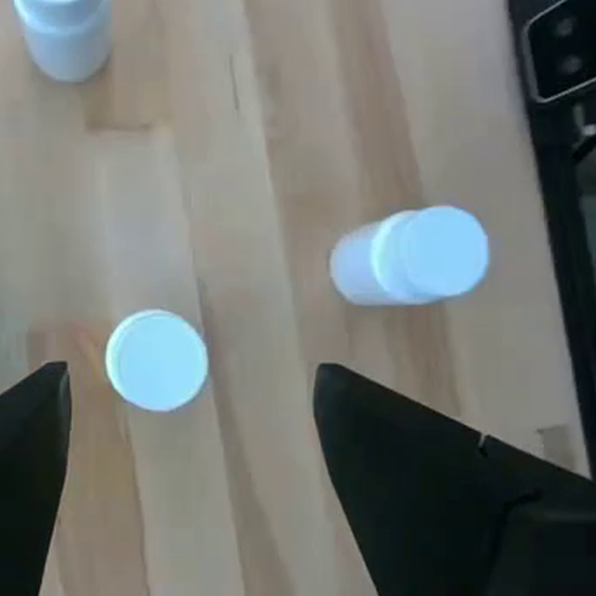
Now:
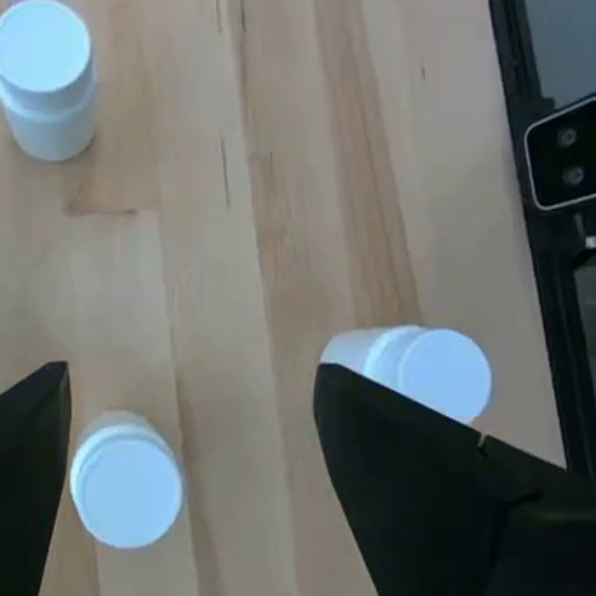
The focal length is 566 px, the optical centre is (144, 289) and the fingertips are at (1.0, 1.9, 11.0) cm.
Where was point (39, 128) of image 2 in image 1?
[57, 43]
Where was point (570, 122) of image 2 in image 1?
[566, 12]
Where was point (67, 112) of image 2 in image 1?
[83, 24]
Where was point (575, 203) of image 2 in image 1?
[572, 91]
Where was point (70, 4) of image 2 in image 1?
out of view
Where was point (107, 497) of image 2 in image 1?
[140, 366]
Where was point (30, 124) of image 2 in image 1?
[49, 40]
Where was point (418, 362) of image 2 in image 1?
[419, 235]
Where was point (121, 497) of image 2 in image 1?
[153, 365]
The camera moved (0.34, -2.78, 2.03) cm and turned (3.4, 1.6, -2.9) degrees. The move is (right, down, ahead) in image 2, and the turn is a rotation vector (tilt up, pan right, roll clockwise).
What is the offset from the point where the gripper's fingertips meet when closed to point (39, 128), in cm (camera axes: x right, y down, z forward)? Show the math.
Same point in image 1: (57, 43)
Lens distortion: small
Corrected for the turn = (57, 43) rotated by (-3.4, -1.6, 2.9) degrees = (55, 77)
Shift in y = 77 − 128 = -51 px
Pixels from centre = 77 − 289 = -212 px
Depth = (focal length × move down − pixels from centre × move ahead) / shift = (566 × (-2.78) − (-212) × 2.03) / (-51) = (-1573.48 − (-430.36)) / (-51) = -1143.12 / (-51) = 22.4 cm
Right of the camera = (x − centre x) × depth / focal length = (39 − 144) × 22.4 / 566 = -4.2 cm
Down from the camera = (y − centre y) × depth / focal length = (128 − 289) × 22.4 / 566 = -6.4 cm
From the fingertips = (right, down, depth) − fingertips = (-4.2, -6.4, 22.4) − (1.0, 1.9, 11.0) = (-5.2, -8.3, 11.4) cm
If I closed now, would that point be between the fingertips? no
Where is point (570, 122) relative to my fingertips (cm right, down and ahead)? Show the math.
Same point in image 1: (566, 12)
Lens distortion: small
Corrected for the turn = (566, 12) rotated by (-3.4, -1.6, 2.9) degrees = (544, 78)
Shift in y = 78 − 122 = -44 px
Pixels from centre = 78 − 289 = -211 px
Depth = (focal length × move down − pixels from centre × move ahead) / shift = (566 × (-2.78) − (-211) × 2.03) / (-44) = (-1573.48 − (-428.33)) / (-44) = -1145.15 / (-44) = 26.0 cm
Right of the camera ≈ 19.9 cm
Down from the camera ≈ -7.7 cm
From the fingertips = (right, down, depth) − fingertips = (19.9, -7.7, 26.0) − (1.0, 1.9, 11.0) = (18.9, -9.6, 15.0) cm
If I closed now, would that point be between the fingertips? no
